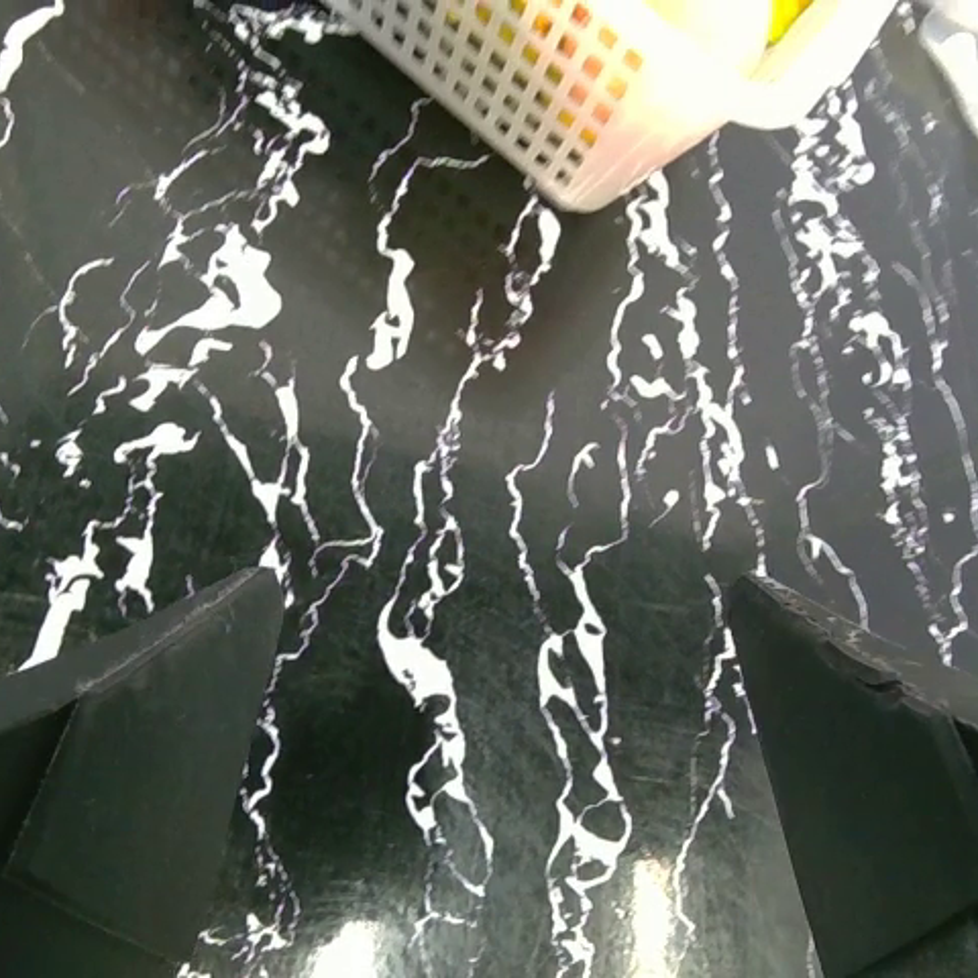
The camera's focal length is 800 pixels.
Operator: How far forward until the jaws are level with the basket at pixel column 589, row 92?
1: 66.7 inches
2: 7.9 inches
3: 32.7 inches
4: 16.1 inches
Robot: 2
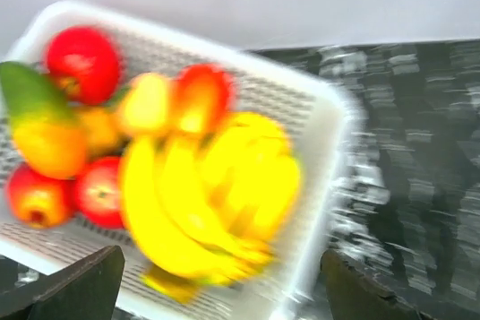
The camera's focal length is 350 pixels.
Operator: How far forward until the jaws are level with the red fruit at pixel column 81, row 60?
1: 21.1 inches
2: 10.2 inches
Robot: 2
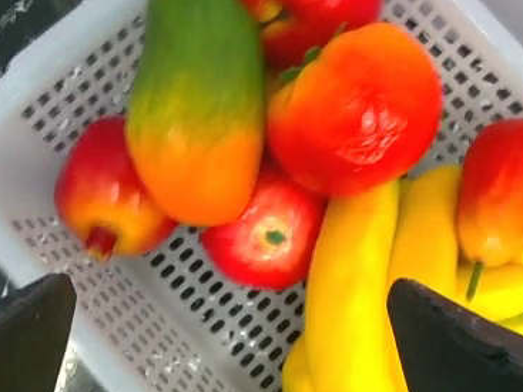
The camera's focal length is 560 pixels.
Operator: How far forward until the jaws are level with the white basket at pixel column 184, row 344?
1: 4.5 inches
2: 3.1 inches
3: 2.1 inches
4: 6.6 inches
Robot: 2
